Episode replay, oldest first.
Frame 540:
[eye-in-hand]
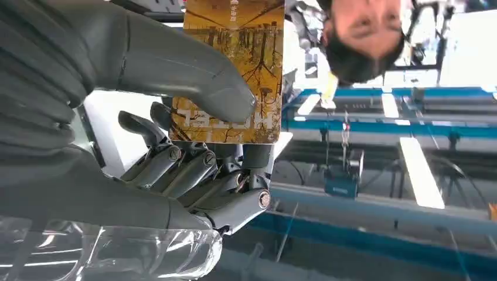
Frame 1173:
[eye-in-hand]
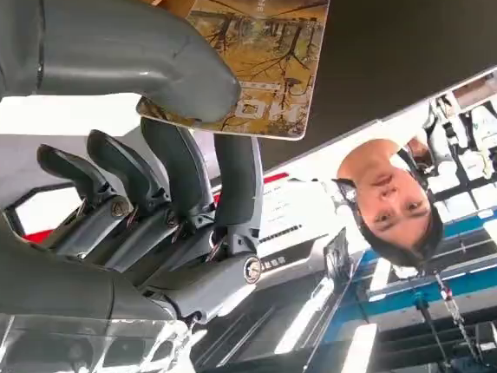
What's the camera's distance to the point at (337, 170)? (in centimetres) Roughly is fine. The camera sees the point at (337, 170) at a depth of 91 centimetres.
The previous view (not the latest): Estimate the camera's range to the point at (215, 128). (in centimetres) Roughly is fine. The range from the camera to the point at (215, 128) is 13 centimetres.
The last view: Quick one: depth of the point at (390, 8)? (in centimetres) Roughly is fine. The point at (390, 8) has a depth from the camera of 28 centimetres.
